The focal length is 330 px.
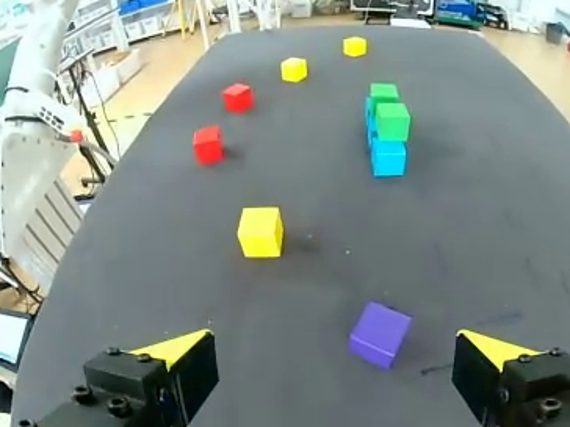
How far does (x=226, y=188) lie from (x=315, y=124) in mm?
147

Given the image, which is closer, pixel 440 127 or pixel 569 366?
pixel 569 366

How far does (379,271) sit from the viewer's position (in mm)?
251

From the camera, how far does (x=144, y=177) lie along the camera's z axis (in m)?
0.386

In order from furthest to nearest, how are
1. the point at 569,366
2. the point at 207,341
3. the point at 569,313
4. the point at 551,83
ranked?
1. the point at 551,83
2. the point at 569,313
3. the point at 207,341
4. the point at 569,366

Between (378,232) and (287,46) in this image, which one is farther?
(287,46)

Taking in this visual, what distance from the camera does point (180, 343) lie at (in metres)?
0.094

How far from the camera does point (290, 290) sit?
25.3 centimetres

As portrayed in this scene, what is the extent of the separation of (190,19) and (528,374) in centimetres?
493.7

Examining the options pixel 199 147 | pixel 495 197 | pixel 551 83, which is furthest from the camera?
pixel 551 83

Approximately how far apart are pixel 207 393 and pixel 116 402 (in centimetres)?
4.3

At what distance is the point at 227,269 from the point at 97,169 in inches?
68.27

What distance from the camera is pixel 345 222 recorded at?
0.957ft

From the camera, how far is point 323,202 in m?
0.312

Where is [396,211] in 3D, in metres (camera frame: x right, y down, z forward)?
(0.102, -0.002, 0.292)

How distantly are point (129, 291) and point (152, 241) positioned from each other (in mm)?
58

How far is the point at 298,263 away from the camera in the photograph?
0.269m

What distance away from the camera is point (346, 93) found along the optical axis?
18.29 inches

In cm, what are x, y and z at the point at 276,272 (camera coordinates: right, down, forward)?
(-0.8, 4.8, 26.6)

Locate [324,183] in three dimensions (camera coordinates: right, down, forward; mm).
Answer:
(40, -30, 331)

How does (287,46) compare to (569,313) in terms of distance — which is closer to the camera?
(569,313)

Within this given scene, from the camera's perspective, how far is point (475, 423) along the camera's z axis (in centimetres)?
15.6

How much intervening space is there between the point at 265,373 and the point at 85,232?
0.878 feet
